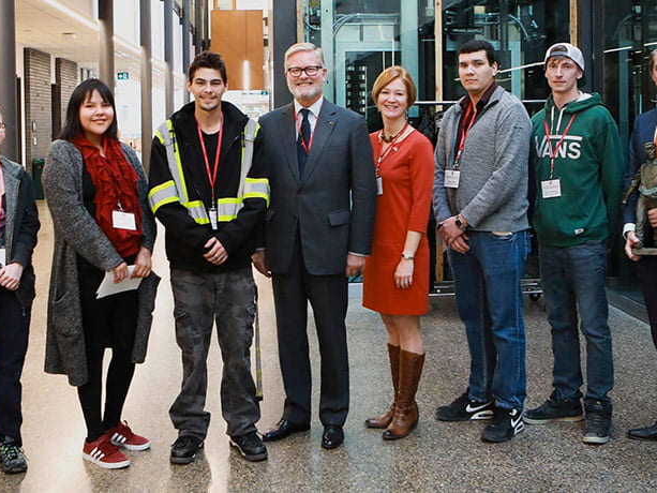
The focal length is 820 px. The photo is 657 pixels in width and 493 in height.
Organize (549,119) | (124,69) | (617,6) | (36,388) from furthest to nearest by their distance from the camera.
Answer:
(124,69) > (617,6) > (36,388) > (549,119)

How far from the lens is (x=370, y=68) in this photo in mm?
7226

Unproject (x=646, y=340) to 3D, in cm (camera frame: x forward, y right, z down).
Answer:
(546, 212, 62)

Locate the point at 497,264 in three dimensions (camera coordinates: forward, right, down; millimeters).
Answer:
(3595, 740, 77)

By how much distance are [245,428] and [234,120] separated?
1256 millimetres

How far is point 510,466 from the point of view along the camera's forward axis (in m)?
3.25

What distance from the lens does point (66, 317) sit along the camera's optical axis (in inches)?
124

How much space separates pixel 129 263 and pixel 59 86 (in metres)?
23.3

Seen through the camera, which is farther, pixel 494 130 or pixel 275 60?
pixel 275 60

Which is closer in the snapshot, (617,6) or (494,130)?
(494,130)

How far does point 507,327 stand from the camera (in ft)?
11.9

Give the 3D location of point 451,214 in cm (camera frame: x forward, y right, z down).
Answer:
(380, 57, -15)

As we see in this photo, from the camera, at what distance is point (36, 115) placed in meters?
22.3

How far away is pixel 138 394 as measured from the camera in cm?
433

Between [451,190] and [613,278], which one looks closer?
[451,190]

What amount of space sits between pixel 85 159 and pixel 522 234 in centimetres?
188

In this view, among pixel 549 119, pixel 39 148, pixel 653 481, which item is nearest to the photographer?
pixel 653 481

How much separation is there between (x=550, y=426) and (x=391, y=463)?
2.87ft

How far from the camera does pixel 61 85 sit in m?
24.9

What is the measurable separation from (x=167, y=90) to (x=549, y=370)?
23.6m

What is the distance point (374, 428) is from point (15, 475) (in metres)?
1.51

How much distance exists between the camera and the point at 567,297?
12.2 feet

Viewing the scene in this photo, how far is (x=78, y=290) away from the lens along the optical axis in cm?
318
